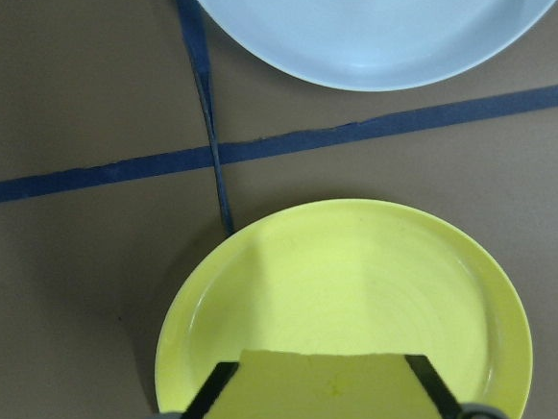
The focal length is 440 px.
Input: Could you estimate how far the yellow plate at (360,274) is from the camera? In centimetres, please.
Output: roughly 23.1 centimetres
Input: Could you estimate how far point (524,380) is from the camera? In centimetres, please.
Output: roughly 23.3 centimetres
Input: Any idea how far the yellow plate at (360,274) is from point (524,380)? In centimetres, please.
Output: roughly 10.6 centimetres
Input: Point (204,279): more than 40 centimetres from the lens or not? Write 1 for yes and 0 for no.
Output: 0
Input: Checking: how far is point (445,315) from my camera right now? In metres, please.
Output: roughly 0.235 metres
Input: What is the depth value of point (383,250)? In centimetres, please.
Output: roughly 22.7 centimetres
